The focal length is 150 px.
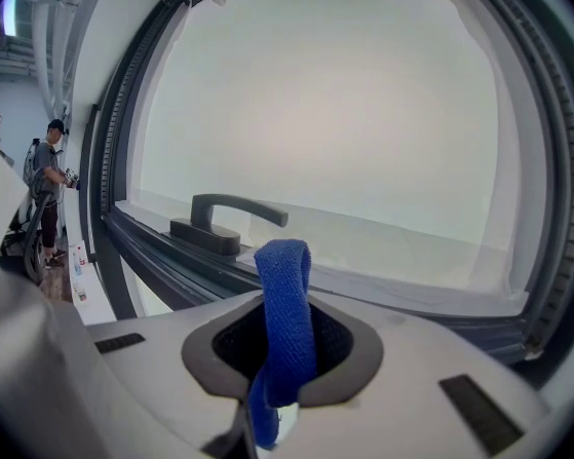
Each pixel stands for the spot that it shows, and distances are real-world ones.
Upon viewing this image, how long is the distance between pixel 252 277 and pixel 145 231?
0.644 feet

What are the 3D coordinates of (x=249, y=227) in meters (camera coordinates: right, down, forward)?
(-0.046, -0.002, 0.186)

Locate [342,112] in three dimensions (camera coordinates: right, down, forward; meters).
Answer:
(0.056, -0.115, 0.125)

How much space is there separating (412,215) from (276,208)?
0.415ft

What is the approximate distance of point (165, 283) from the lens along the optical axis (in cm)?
14.0

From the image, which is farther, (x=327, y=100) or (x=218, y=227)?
(x=218, y=227)

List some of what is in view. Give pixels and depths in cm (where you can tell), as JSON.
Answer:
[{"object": "cloth", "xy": [287, 309]}, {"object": "handle", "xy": [202, 212], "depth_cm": 16.9}]

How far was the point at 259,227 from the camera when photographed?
0.181 meters

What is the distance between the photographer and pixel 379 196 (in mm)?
130

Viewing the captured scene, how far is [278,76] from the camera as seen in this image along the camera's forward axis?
0.451ft

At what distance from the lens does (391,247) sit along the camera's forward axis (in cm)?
13.3

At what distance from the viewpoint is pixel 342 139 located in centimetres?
13.1

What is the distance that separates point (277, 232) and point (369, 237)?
3.76 inches

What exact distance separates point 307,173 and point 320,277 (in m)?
0.103

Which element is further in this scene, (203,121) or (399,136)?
(203,121)

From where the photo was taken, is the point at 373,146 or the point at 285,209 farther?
the point at 285,209

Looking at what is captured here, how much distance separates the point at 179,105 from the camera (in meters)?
0.205

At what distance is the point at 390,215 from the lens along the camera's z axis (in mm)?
129
